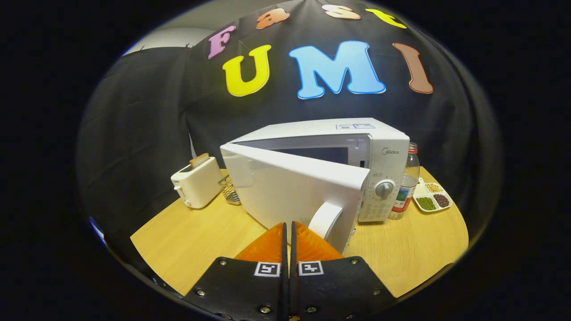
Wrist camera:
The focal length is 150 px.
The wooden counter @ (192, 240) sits 32 cm from the camera.
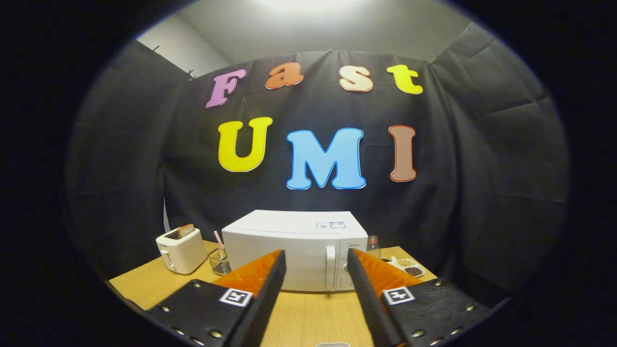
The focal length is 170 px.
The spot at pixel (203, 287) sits 6 cm from the camera.
